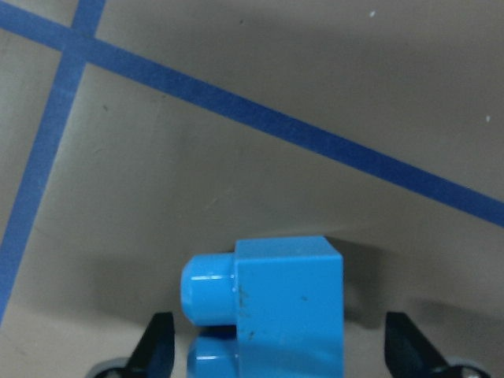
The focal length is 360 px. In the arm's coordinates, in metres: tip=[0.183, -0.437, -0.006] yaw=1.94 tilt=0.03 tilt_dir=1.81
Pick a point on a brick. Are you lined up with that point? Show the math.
Brick: pixel (276, 307)
Going straight down, the gripper lands at: (282, 321)
Gap right in the picture: about -0.006 m
Gap up in the picture: about 0.025 m
Picture right, in the arm's axes = (cos(yaw), sin(yaw)) = (cos(1.94), sin(1.94)) = (-0.361, 0.933)
Picture up, in the arm's axes = (-sin(yaw), cos(yaw)) = (-0.933, -0.361)
Move = gap right * picture right + gap up * picture up = -0.006 * (-0.361, 0.933) + 0.025 * (-0.933, -0.361) = (-0.021, -0.015) m
Goal = tip + move = (0.183, -0.437) + (-0.021, -0.015) = (0.162, -0.452) m
Distance to move = sqrt((-0.021)^2 + (-0.015)^2) = 0.026 m
Lined up (within 0.02 m)? 0.026 >= 0.02, so no
